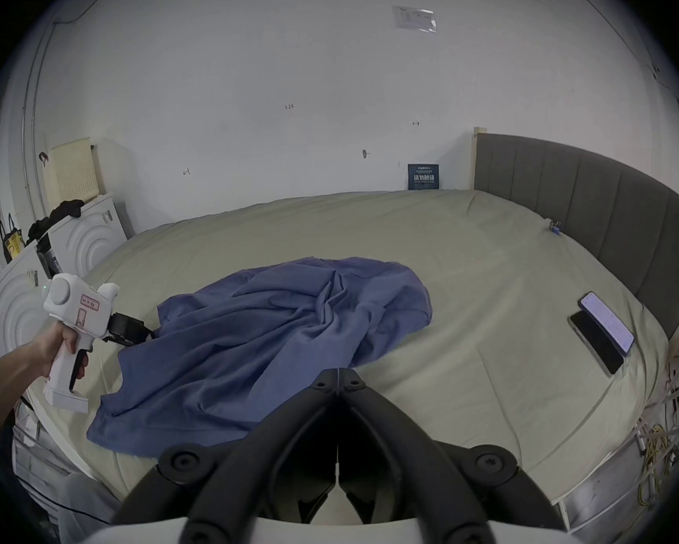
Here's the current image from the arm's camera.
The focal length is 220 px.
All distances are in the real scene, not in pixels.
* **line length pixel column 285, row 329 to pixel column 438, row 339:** 20.8 cm.
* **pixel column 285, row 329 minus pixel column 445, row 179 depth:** -78.0 cm.
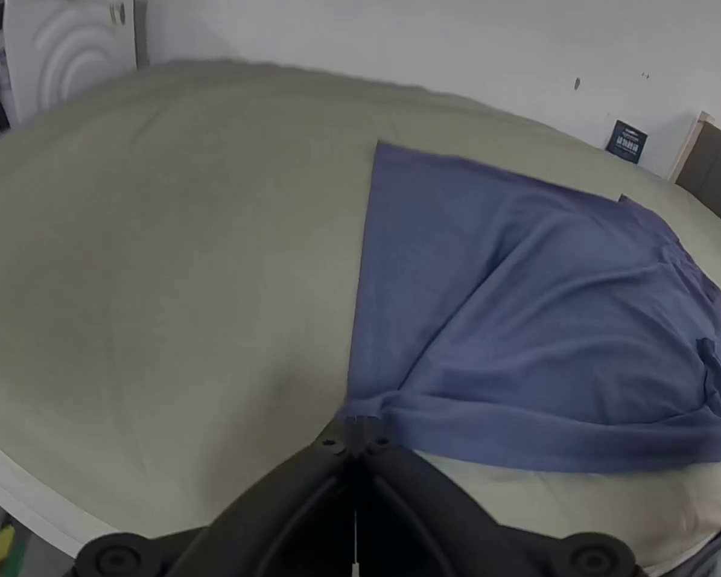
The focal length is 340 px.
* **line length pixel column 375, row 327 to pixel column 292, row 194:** 18.3 cm.
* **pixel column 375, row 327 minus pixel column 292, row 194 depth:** -9.8 cm.
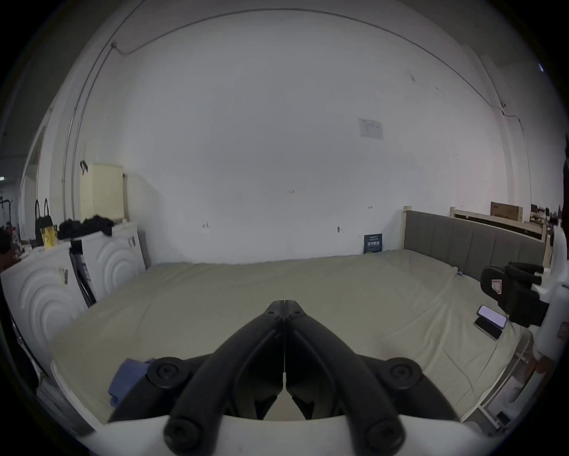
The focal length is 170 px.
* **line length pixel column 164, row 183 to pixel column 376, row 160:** 167.9 cm.
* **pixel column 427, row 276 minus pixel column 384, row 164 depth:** -48.5 cm.
